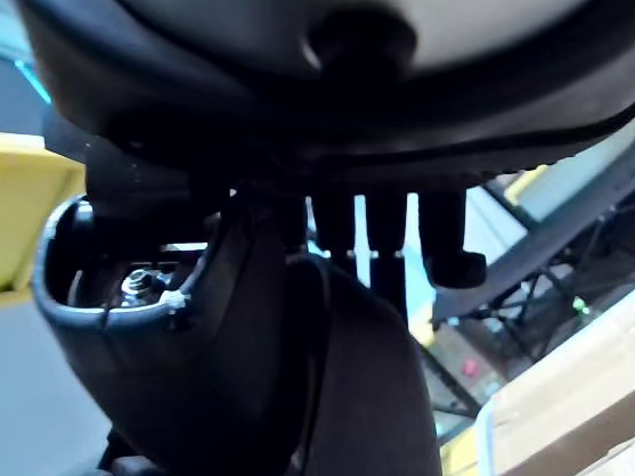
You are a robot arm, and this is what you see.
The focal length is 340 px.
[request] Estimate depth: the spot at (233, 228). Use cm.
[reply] About 6.2 centimetres
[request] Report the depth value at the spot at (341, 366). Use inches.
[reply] About 2.9 inches
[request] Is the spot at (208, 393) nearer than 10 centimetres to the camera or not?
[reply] Yes
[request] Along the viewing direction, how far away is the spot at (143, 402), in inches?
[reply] About 2.4 inches
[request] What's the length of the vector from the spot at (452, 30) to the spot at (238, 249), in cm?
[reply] About 4.8 centimetres
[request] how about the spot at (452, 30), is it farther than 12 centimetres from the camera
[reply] No
